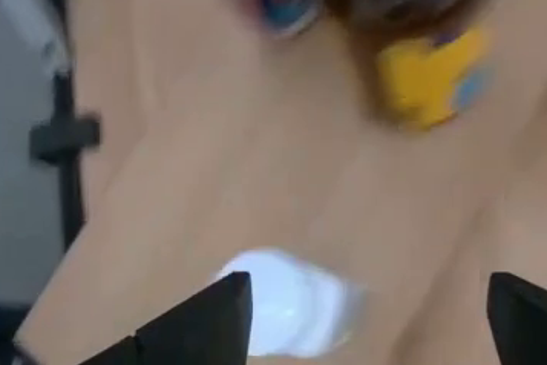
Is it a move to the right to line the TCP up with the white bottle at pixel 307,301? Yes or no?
No
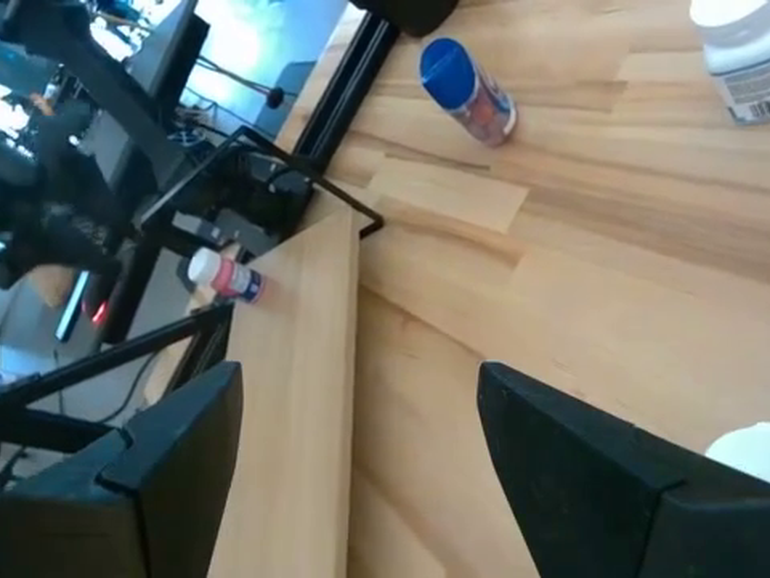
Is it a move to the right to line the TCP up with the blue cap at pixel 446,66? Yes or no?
Yes
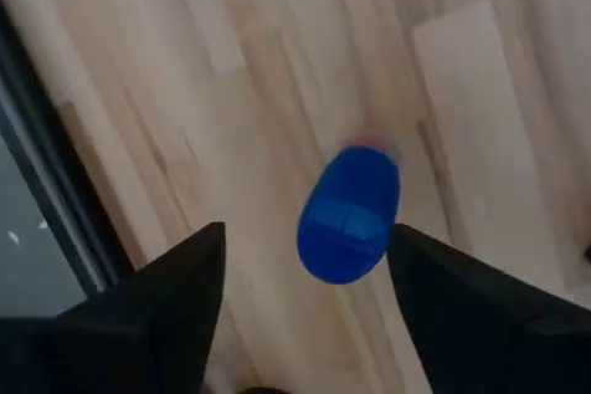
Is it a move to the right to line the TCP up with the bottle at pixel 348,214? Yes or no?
Yes
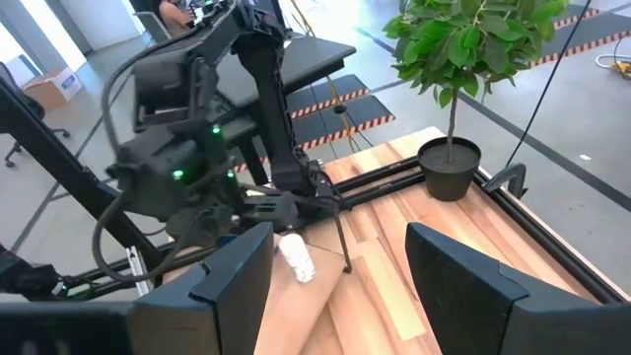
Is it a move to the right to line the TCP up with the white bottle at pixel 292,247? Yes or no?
No
